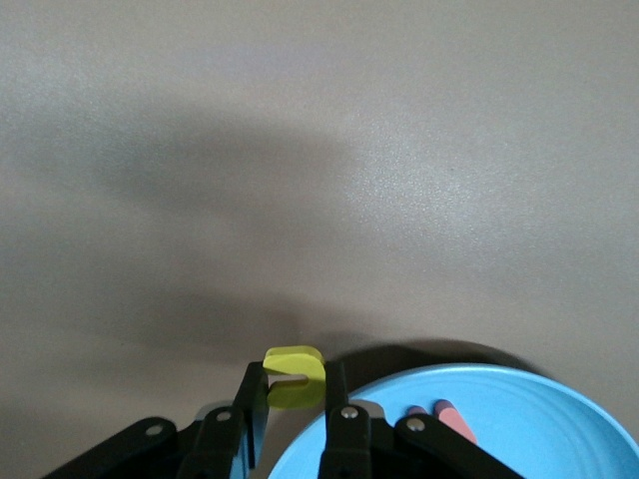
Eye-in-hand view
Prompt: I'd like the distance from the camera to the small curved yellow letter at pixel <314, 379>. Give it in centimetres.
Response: 14.6

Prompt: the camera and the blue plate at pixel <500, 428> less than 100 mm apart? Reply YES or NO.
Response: NO

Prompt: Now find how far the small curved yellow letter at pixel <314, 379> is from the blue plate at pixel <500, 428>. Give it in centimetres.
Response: 11.8

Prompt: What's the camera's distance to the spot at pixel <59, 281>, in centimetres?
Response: 18.4

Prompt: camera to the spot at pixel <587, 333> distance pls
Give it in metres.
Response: 0.195

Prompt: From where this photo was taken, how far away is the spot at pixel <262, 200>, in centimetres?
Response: 18.0

